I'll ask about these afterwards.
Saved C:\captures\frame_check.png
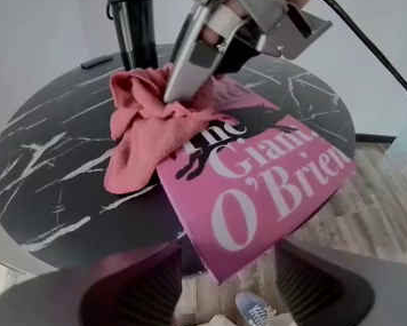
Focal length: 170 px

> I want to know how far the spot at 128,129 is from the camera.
179 mm
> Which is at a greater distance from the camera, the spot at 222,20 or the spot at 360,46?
the spot at 360,46
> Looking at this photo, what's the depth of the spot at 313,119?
236 mm
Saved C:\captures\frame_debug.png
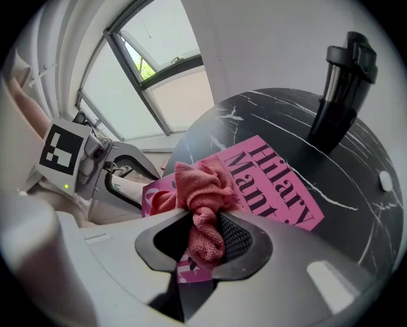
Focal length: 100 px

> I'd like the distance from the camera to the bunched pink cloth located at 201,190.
96 mm
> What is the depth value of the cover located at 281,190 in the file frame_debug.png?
103 mm
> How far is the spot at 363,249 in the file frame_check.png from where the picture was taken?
699 mm
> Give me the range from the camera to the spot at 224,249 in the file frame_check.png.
97 mm
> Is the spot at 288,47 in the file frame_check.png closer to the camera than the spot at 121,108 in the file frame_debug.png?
yes
